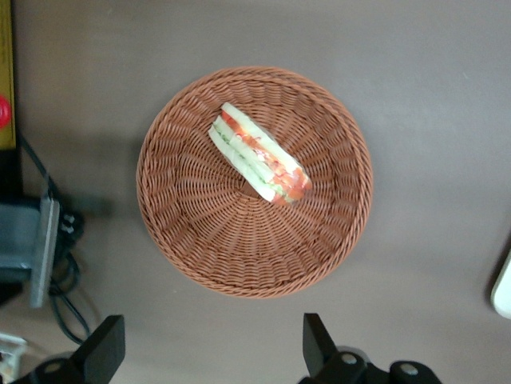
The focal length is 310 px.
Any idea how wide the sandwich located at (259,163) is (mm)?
50 millimeters
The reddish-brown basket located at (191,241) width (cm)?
29.1 centimeters
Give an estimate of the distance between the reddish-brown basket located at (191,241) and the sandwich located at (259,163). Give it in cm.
18.1 centimeters
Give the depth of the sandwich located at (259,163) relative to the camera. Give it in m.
0.317 meters
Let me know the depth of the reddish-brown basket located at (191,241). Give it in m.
0.437 meters
